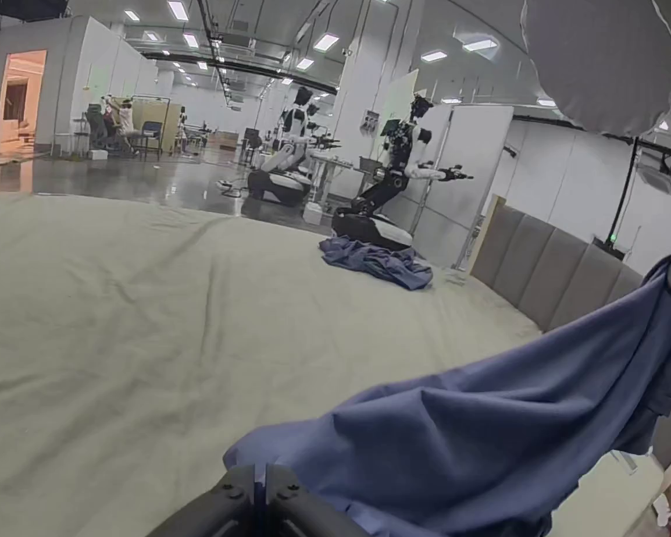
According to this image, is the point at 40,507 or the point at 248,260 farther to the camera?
the point at 248,260

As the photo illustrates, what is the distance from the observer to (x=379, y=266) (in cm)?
91.3

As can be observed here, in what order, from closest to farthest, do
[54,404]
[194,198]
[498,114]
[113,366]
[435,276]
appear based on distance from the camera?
[54,404], [113,366], [435,276], [498,114], [194,198]

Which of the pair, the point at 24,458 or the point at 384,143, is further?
the point at 384,143

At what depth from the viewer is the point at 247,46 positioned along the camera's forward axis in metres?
6.792

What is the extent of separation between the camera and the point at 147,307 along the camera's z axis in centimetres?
40.6

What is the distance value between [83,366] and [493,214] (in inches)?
59.95

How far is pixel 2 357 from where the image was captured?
0.700 feet

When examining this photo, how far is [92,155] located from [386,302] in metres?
6.373

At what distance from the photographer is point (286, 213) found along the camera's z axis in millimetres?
3874

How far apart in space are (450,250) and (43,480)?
3416 mm

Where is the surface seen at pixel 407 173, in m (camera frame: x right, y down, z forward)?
(0.629, -0.811, 2.748)

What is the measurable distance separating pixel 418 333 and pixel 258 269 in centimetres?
35.2

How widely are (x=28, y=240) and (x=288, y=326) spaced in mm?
565

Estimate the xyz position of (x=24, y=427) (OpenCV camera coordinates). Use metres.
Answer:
(-0.257, 0.126, 0.165)

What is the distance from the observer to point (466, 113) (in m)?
3.271

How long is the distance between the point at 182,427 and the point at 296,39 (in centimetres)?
889.6

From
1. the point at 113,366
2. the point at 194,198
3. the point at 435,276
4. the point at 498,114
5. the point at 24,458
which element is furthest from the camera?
the point at 194,198

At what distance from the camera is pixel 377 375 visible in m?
0.449

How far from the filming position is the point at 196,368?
1.082ft

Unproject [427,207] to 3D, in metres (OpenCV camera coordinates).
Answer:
(1.072, -0.721, 3.785)

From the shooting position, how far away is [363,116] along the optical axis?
606.9 cm

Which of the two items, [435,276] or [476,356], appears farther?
[435,276]
